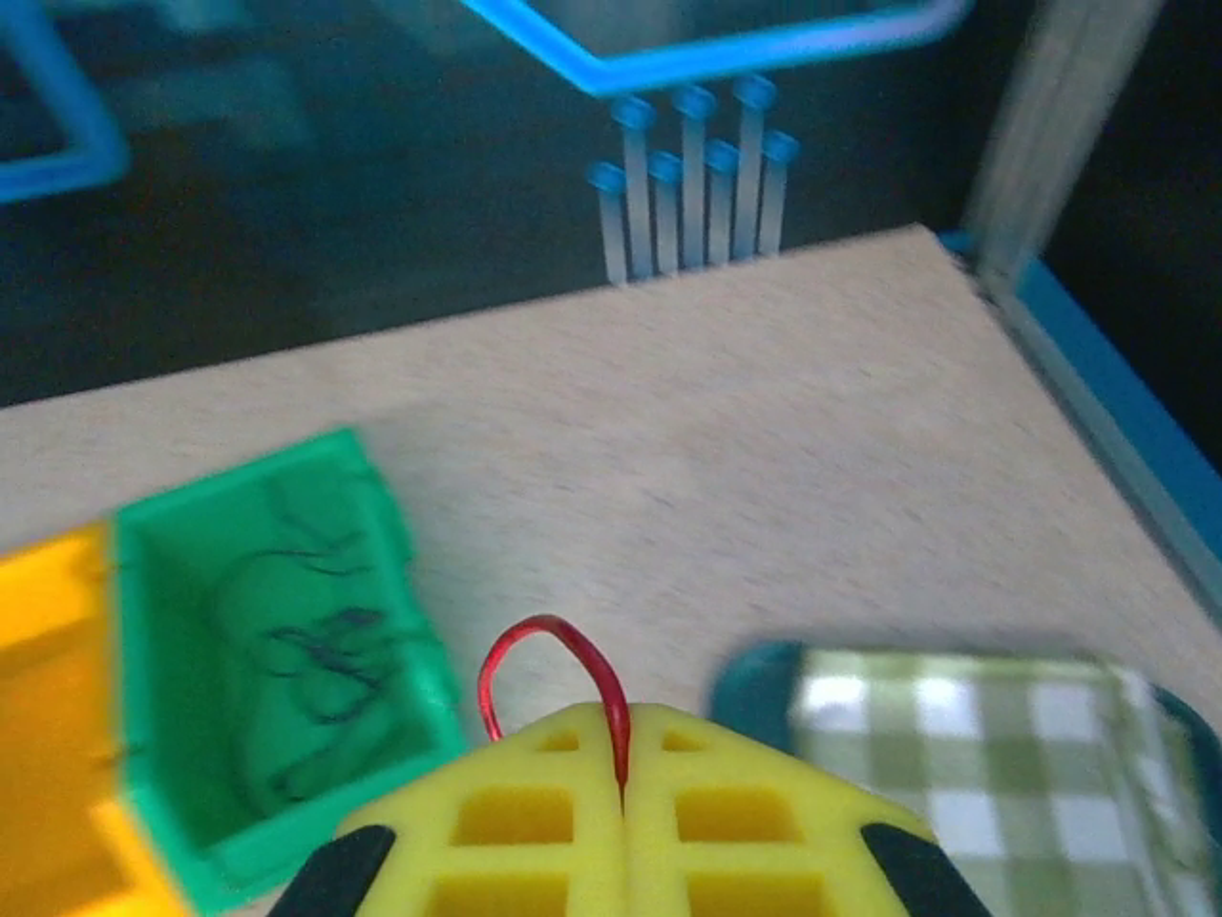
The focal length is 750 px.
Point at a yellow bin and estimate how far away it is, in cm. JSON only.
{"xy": [79, 858], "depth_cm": 33.3}
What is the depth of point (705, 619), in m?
0.382
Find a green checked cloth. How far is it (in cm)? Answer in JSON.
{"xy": [1045, 768], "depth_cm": 32.0}
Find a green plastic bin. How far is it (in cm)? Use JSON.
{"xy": [291, 692], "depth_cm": 37.1}
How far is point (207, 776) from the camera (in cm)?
32.1
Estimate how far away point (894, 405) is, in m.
0.452
